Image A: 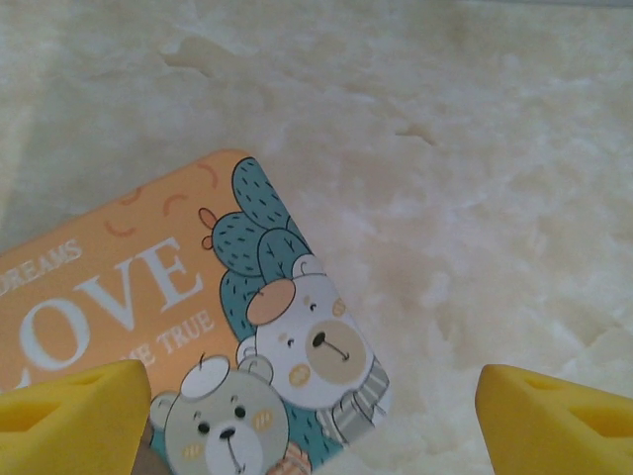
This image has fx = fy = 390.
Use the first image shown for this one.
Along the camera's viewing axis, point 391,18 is 28.4 cm out.
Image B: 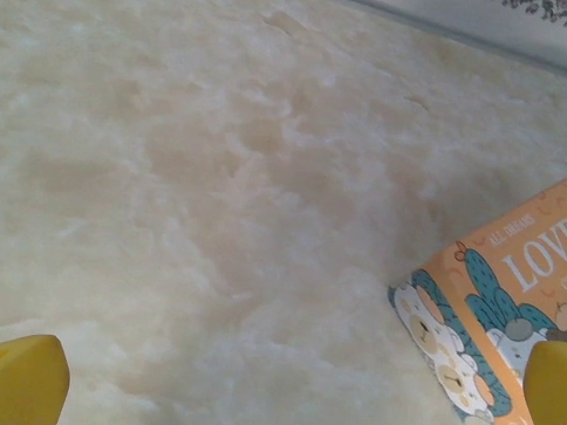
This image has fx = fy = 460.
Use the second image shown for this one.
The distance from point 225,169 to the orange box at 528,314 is 23.1 cm.
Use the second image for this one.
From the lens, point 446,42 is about 52.1 cm away.
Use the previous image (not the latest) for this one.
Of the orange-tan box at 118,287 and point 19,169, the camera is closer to the orange-tan box at 118,287.
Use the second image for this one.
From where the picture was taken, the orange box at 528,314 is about 28.8 cm away.
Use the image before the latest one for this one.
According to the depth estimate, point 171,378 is 14.3 cm from the camera.
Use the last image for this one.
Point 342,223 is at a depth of 36.4 cm.
